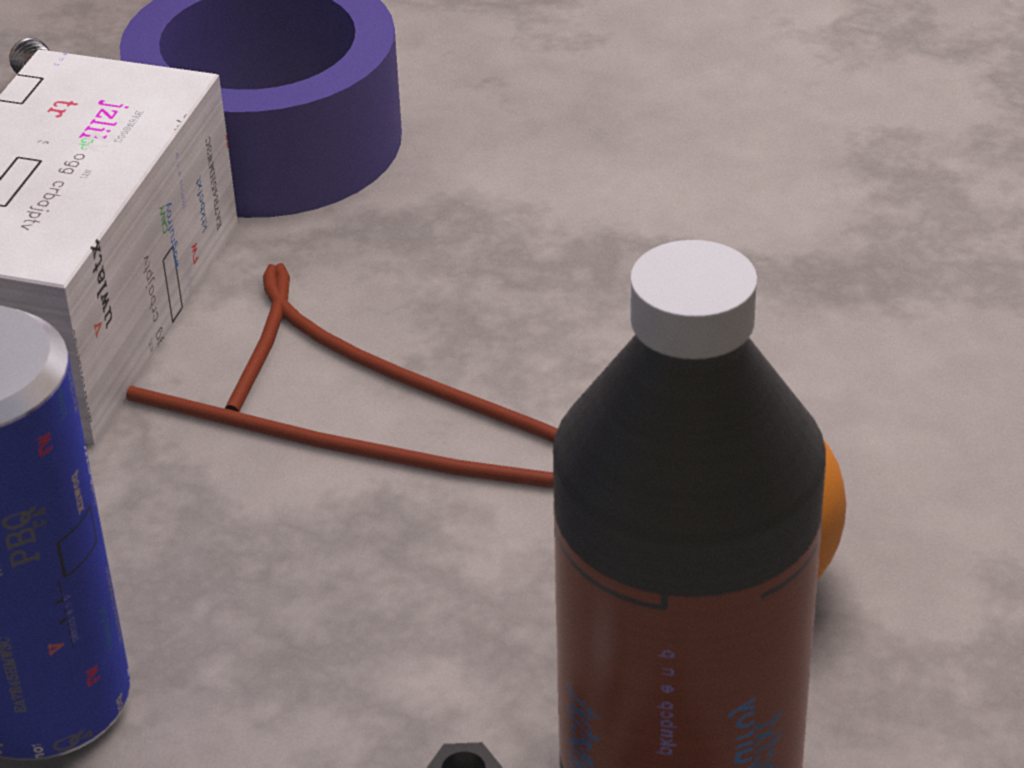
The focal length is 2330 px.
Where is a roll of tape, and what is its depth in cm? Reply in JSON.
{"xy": [291, 124], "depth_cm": 86.6}
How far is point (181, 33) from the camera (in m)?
0.92
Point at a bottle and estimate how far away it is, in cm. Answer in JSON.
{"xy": [686, 535], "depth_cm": 56.4}
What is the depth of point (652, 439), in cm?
56.2
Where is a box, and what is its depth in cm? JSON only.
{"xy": [110, 209], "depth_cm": 77.8}
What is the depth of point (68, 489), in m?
0.63
